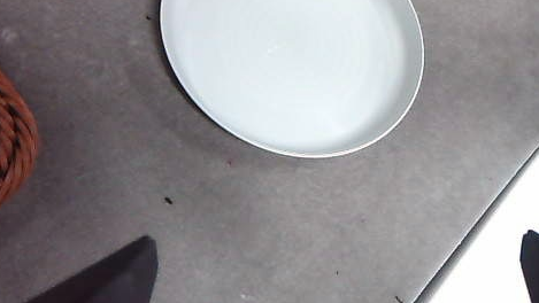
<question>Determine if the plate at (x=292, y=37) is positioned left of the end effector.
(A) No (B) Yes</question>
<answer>B</answer>
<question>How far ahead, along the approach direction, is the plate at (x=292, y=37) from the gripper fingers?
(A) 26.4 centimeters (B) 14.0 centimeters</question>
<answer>A</answer>
